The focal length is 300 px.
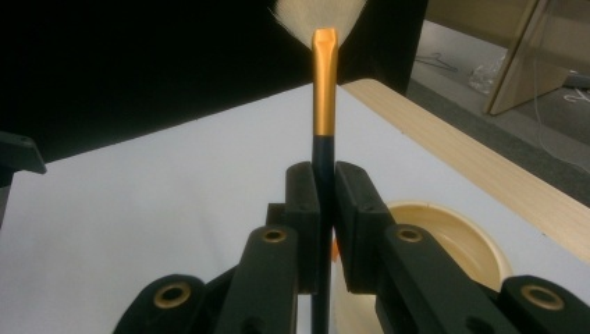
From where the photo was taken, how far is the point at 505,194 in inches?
14.31

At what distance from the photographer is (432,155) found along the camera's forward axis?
39.4cm

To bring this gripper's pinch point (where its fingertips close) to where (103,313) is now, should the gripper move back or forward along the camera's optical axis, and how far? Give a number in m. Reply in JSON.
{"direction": "forward", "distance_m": 0.152}

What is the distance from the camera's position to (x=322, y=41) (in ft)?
0.28

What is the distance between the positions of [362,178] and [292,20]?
2.00 inches

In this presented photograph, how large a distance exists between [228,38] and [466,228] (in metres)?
0.60

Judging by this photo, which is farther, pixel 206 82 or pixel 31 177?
pixel 206 82

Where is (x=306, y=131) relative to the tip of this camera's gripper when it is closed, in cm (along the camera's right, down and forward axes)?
(0.9, -5.9, 33.3)

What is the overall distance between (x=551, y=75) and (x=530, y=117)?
1.006ft

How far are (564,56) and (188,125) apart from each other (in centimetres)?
159.4

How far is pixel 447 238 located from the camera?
212mm

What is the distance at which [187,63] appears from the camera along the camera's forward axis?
623mm

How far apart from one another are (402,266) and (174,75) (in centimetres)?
65.9

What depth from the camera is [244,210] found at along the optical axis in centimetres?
34.2

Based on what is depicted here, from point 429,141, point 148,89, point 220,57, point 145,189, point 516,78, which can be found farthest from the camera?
point 516,78

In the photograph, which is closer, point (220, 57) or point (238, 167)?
point (238, 167)

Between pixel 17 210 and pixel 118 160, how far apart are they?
0.12 metres

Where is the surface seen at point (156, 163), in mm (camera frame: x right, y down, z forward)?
(-187, -5, 409)

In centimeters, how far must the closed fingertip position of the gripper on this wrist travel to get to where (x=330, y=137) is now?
2.9

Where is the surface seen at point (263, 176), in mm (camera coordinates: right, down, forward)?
(-39, 11, 381)

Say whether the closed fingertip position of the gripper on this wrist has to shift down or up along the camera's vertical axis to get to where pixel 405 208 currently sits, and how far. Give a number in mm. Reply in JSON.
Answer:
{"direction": "down", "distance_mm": 22}

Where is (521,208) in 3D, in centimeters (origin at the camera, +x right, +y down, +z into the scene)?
(26.1, 4.7, 34.6)

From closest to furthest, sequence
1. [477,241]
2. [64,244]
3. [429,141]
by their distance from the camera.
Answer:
[477,241], [64,244], [429,141]

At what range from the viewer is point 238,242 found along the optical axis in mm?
311

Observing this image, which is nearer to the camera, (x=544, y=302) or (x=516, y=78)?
(x=544, y=302)

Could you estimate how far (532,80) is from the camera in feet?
5.18

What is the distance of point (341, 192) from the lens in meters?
0.08
